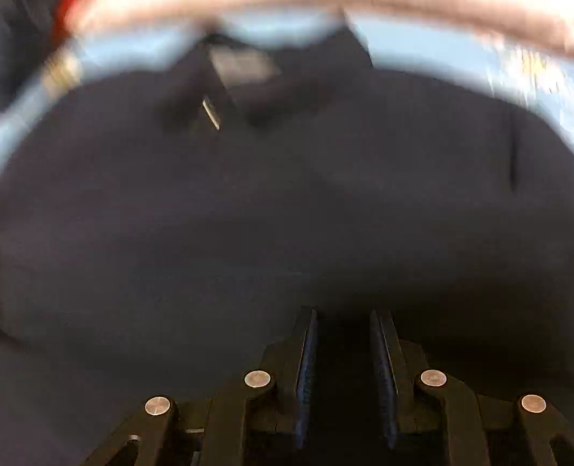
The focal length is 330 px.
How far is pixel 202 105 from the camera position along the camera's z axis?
230mm

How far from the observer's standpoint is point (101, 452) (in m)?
0.059

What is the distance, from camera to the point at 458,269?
14.8 centimetres

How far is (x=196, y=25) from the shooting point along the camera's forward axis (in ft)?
1.055

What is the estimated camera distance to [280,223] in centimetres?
17.9

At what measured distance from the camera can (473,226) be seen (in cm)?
15.7

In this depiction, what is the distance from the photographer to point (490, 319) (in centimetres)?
13.3

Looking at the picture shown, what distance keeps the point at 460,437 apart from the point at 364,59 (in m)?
0.264

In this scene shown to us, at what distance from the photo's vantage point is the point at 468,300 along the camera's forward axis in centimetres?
14.0

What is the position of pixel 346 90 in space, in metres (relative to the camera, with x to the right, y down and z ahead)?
(0.041, -0.105, 0.226)

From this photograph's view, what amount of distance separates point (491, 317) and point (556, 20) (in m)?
0.374

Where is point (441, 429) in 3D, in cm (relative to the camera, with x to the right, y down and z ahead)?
(3.4, 4.7, 6.2)

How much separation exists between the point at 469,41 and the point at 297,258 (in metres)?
0.292

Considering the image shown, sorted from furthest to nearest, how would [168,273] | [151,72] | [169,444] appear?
1. [151,72]
2. [168,273]
3. [169,444]

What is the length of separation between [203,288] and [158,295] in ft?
0.093

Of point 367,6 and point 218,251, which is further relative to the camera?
point 367,6

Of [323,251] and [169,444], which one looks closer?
[169,444]

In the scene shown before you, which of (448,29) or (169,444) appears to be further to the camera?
(448,29)

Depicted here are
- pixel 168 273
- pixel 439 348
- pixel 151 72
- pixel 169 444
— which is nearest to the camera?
pixel 169 444

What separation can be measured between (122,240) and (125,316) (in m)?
0.048

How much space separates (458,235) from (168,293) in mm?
157

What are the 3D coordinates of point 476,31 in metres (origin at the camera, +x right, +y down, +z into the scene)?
(0.200, -0.230, 0.279)

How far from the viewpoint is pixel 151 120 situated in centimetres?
23.1
